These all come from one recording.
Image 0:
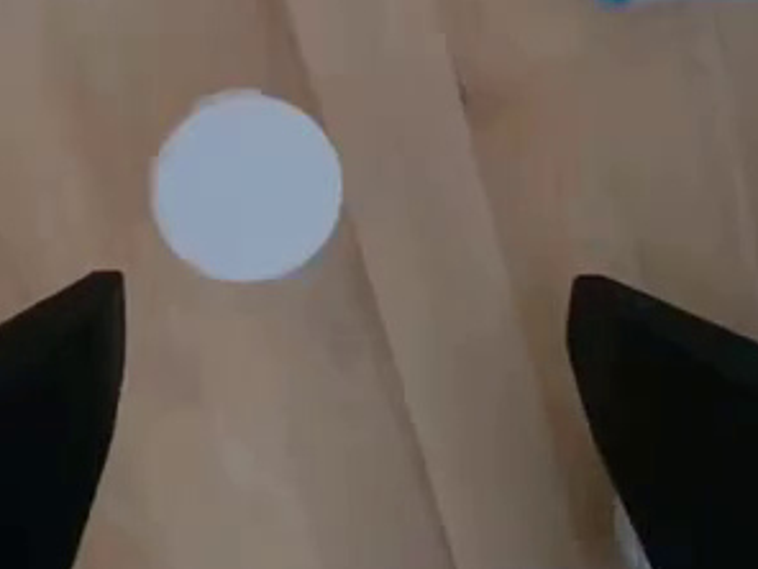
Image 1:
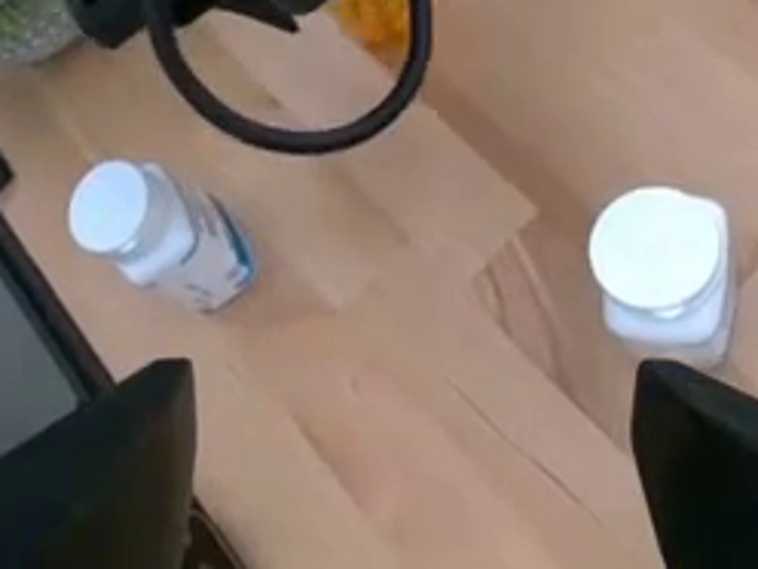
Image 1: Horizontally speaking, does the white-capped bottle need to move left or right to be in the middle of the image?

Right.

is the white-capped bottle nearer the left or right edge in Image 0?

Left.

